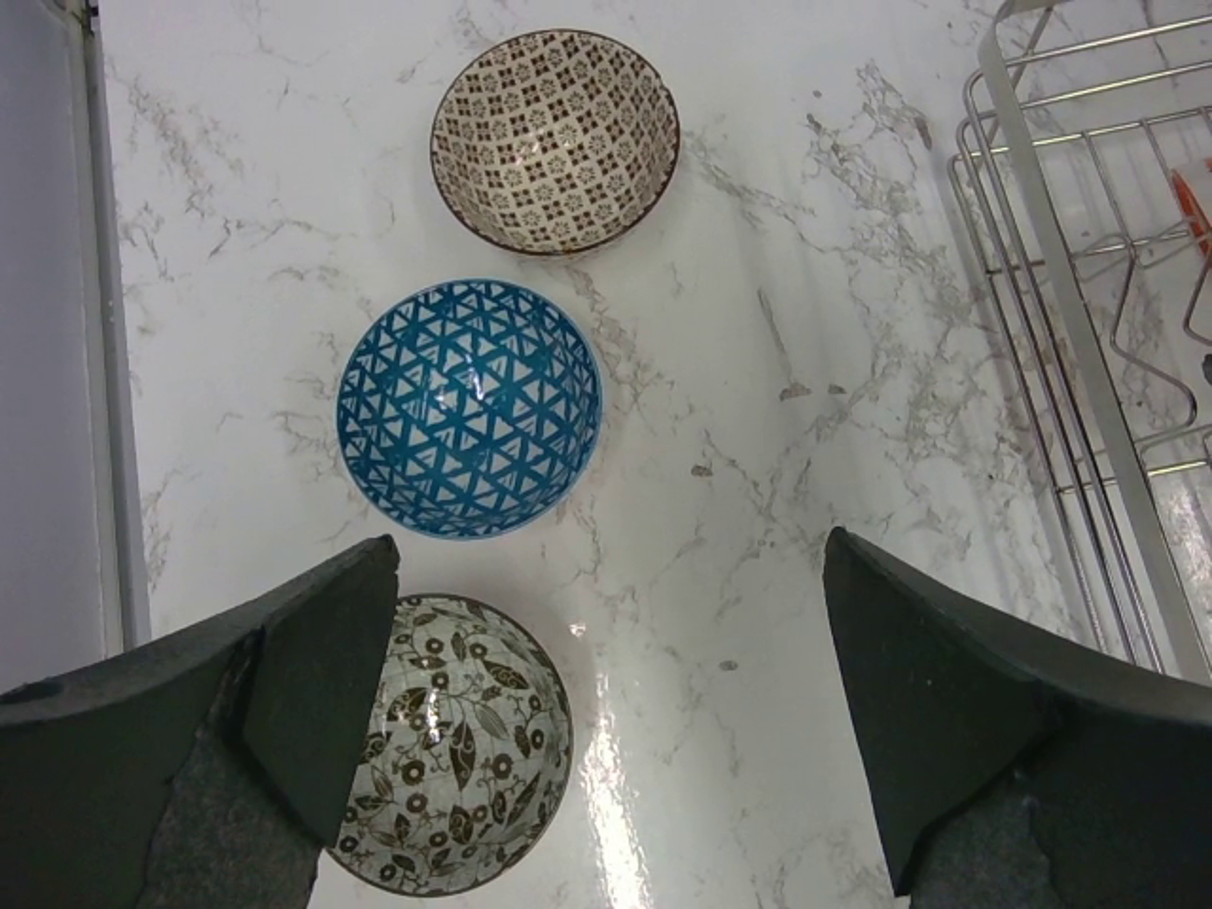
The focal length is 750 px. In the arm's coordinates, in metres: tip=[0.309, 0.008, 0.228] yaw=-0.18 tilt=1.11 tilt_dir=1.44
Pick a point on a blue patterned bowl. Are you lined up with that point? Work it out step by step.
Blue patterned bowl: pixel (468, 398)
Spot straight below the gripper: (657, 597)
Error right in the picture ≈ -0.092 m
Error up in the picture ≈ 0.098 m
Picture right, in the arm's axes = (cos(yaw), sin(yaw)) = (cos(-0.18), sin(-0.18)) = (0.984, -0.179)
Picture up, in the arm's axes = (-sin(yaw), cos(yaw)) = (0.179, 0.984)
Move = error right × picture right + error up × picture up = -0.092 × (0.984, -0.179) + 0.098 × (0.179, 0.984) = (-0.073, 0.113) m
New position = tip + move = (0.309, 0.008) + (-0.073, 0.113) = (0.236, 0.121) m
Distance to move = √((-0.073)² + 0.113²) = 0.135 m
Lined up (within 0.02 m)? 0.135 ≥ 0.02, so no
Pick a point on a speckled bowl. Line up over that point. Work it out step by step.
Speckled bowl: pixel (461, 781)
Spot straight below the gripper: (657, 597)
Error right in the picture ≈ -0.090 m
Error up in the picture ≈ -0.082 m
Picture right, in the arm's axes = (cos(yaw), sin(yaw)) = (cos(-0.18), sin(-0.18)) = (0.984, -0.179)
Picture up, in the arm's axes = (-sin(yaw), cos(yaw)) = (0.179, 0.984)
Move = error right × picture right + error up × picture up = -0.090 × (0.984, -0.179) + (-0.082) × (0.179, 0.984) = (-0.103, -0.065) m
New position = tip + move = (0.309, 0.008) + (-0.103, -0.065) = (0.206, -0.057) m
Distance to move = √((-0.103)² + (-0.065)²) = 0.122 m
Already lined up (within 0.02 m)? 0.122 ≥ 0.02, so no
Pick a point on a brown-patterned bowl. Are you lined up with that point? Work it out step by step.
Brown-patterned bowl: pixel (557, 137)
Spot straight below the gripper: (657, 597)
Error right in the picture ≈ -0.047 m
Error up in the picture ≈ 0.240 m
Picture right, in the arm's axes = (cos(yaw), sin(yaw)) = (cos(-0.18), sin(-0.18)) = (0.984, -0.179)
Picture up, in the arm's axes = (-sin(yaw), cos(yaw)) = (0.179, 0.984)
Move = error right × picture right + error up × picture up = -0.047 × (0.984, -0.179) + 0.240 × (0.179, 0.984) = (-0.003, 0.245) m
New position = tip + move = (0.309, 0.008) + (-0.003, 0.245) = (0.306, 0.253) m
Distance to move = √((-0.003)² + 0.245²) = 0.245 m
Lined up (within 0.02 m)? 0.245 ≥ 0.02, so no
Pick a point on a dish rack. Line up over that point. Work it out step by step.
Dish rack: pixel (1084, 118)
Spot straight below the gripper: (657, 597)
Error right in the picture ≈ 0.234 m
Error up in the picture ≈ 0.249 m
Picture right, in the arm's axes = (cos(yaw), sin(yaw)) = (cos(-0.18), sin(-0.18)) = (0.984, -0.179)
Picture up, in the arm's axes = (-sin(yaw), cos(yaw)) = (0.179, 0.984)
Move = error right × picture right + error up × picture up = 0.234 × (0.984, -0.179) + 0.249 × (0.179, 0.984) = (0.275, 0.203) m
New position = tip + move = (0.309, 0.008) + (0.275, 0.203) = (0.584, 0.211) m
Distance to move = √(0.275² + 0.203²) = 0.342 m
Already lined up (within 0.02 m)? 0.342 ≥ 0.02, so no
